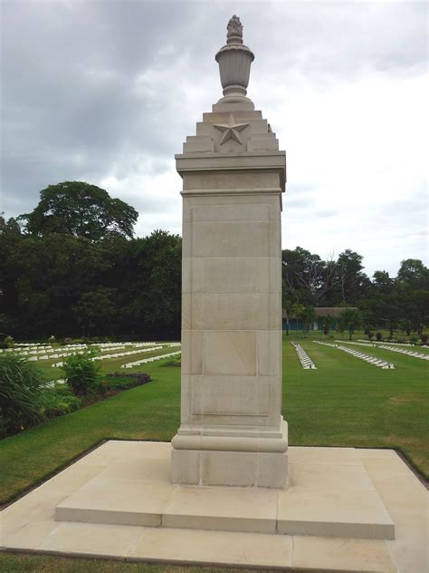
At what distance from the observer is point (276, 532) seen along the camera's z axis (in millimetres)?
5281

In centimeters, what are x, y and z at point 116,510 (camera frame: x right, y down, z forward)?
(-111, 252, 552)

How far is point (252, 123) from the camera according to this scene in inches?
268

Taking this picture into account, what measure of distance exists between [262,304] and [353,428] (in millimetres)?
5263

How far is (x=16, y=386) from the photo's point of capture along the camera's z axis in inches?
416

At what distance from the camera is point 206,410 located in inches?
257

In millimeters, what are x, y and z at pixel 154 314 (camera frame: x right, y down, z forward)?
(-6171, 2830, 50219)

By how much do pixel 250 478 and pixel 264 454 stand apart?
1.17ft

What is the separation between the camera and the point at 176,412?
12.2 meters

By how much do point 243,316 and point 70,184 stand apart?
6232 centimetres

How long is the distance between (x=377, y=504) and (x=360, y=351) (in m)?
32.7

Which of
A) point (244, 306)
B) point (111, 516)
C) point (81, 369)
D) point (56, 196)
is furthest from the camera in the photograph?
point (56, 196)

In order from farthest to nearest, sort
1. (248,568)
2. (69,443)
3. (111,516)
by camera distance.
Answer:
(69,443), (111,516), (248,568)

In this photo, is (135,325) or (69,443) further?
(135,325)

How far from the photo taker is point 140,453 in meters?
8.12

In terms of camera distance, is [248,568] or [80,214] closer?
[248,568]

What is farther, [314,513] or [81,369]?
[81,369]

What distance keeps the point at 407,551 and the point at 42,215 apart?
6465 cm

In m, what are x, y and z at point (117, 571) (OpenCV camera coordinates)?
(-0.91, 2.66, 4.57)

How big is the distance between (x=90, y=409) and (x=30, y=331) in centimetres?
4461

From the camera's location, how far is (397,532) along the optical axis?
17.4 ft

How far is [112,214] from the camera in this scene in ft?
219

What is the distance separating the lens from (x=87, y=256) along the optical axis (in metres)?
52.8
